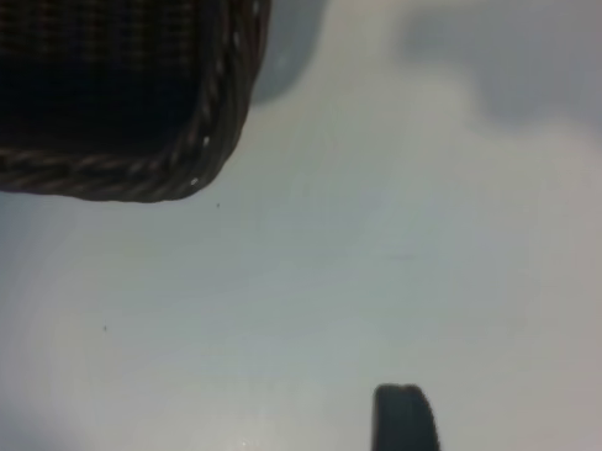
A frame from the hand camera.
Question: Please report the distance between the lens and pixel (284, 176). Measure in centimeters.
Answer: Depth: 31.0 cm.

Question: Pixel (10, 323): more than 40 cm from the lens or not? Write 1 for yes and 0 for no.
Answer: 0

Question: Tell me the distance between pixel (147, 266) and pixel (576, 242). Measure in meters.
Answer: They're about 0.204 m apart.

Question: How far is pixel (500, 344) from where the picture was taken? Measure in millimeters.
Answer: That's 296 mm.

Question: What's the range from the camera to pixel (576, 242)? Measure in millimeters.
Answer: Close to 286 mm.

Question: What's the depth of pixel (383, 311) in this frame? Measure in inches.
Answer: About 12.0 in from the camera.

